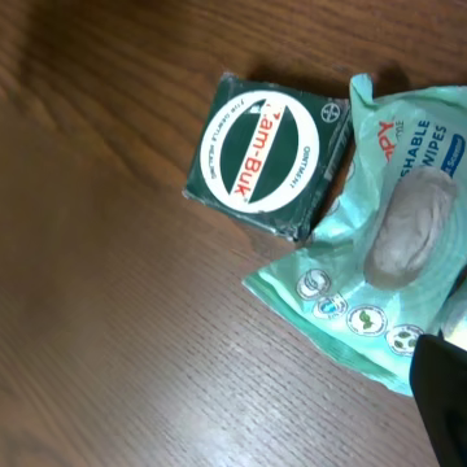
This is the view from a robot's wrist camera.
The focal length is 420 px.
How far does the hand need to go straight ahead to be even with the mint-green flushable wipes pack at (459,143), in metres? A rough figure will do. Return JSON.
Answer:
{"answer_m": 0.07}
